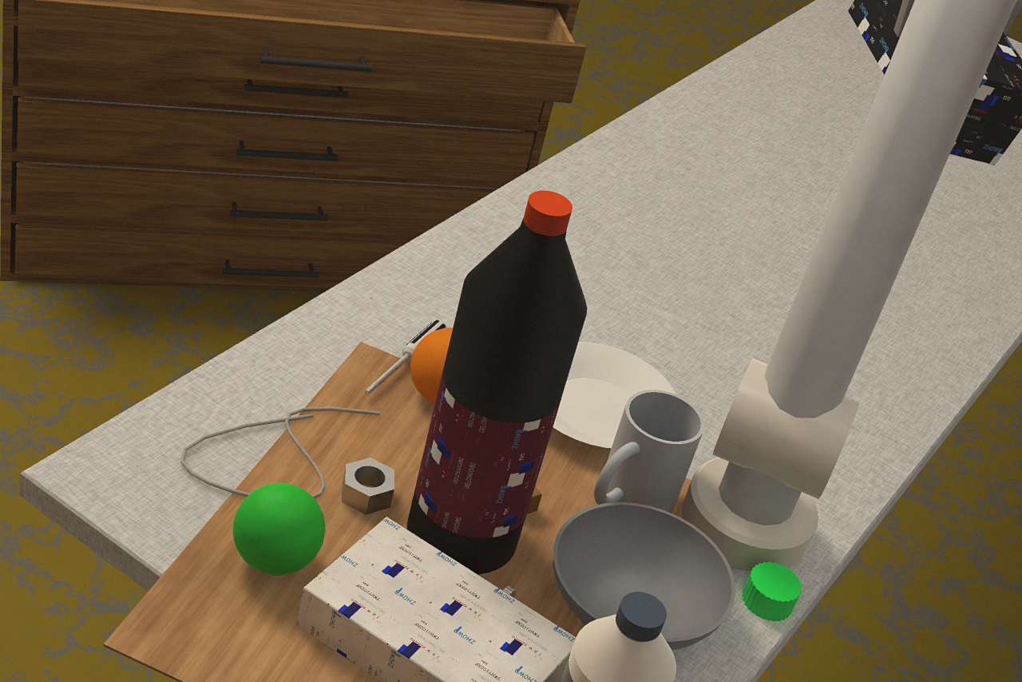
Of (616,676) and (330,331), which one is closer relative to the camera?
(616,676)

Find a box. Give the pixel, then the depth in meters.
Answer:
(427, 616), 1.071 meters

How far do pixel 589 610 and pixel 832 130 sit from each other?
3.039ft

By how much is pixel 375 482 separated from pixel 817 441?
0.35 metres

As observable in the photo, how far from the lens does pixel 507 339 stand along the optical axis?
3.381 feet

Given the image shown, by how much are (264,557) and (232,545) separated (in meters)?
0.06

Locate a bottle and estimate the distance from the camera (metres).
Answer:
(501, 390), 1.056 metres

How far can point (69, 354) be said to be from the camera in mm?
2502

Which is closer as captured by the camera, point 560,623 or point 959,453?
point 560,623

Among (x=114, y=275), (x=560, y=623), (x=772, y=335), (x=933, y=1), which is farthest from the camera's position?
(x=114, y=275)

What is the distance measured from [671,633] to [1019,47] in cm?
138.9

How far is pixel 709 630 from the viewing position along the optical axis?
1.11 m

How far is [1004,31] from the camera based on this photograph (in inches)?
51.25

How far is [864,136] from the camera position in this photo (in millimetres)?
1094

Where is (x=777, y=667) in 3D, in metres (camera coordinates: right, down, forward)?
(0.397, 0.486, 2.286)

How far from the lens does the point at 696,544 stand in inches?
47.13

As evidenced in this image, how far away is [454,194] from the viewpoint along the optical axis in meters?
2.69

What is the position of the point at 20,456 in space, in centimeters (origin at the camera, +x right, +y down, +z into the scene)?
(-73.6, 17.3, 230.1)

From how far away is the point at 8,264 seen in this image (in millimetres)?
2596
